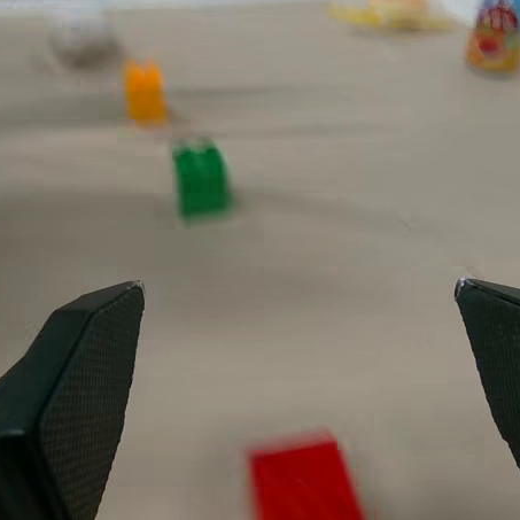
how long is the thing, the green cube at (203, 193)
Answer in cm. 4.6 centimeters
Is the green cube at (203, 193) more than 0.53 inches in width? yes
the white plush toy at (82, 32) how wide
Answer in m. 0.067 meters
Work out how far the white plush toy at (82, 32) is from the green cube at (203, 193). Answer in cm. 30.8 centimeters
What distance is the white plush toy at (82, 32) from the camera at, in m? 0.469 meters
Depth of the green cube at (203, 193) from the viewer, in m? 0.280 meters
